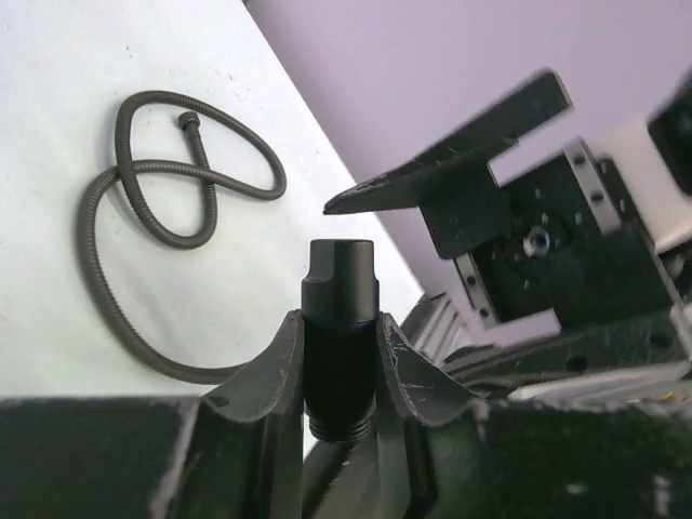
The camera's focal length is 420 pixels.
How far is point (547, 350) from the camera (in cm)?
19.3
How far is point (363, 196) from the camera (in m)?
0.215
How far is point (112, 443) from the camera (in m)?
0.036
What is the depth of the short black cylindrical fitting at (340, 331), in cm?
13.4
